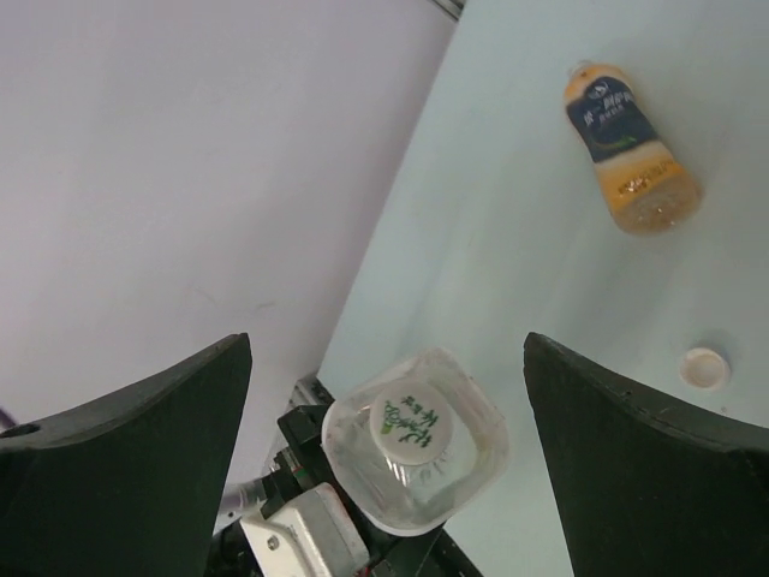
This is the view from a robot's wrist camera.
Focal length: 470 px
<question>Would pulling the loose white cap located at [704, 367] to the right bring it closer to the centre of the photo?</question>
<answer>no</answer>
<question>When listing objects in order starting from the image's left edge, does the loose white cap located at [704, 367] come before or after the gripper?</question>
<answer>after</answer>
